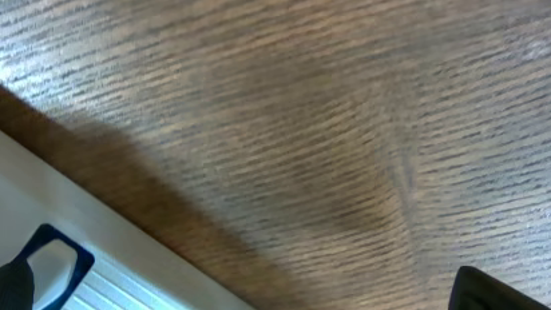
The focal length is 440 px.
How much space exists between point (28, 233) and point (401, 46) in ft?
0.323

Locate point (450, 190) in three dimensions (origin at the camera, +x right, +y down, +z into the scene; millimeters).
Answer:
(45, 9, 116)

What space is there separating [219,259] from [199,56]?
0.185 ft

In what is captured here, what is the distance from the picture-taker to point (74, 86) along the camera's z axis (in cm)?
10.8

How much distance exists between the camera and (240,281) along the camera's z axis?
0.409 feet

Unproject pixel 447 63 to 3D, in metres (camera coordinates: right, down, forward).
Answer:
(0.041, -0.022, 0.107)

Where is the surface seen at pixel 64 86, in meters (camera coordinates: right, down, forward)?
(-0.055, -0.018, 0.108)

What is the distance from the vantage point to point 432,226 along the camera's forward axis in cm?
12.0

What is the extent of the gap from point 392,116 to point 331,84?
1.8cm

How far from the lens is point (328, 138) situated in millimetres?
112

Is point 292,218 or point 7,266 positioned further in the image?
point 292,218

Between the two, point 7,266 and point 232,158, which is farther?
point 232,158

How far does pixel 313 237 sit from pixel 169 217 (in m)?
0.040

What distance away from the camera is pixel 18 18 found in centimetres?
10.3

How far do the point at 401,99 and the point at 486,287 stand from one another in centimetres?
4.6

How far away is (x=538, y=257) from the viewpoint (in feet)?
0.399

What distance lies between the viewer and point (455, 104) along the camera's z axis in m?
0.110

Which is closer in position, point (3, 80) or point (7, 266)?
point (7, 266)

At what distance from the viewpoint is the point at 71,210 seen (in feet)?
0.338

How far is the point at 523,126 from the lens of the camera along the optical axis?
11.1 cm

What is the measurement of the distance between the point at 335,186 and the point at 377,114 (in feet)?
0.071
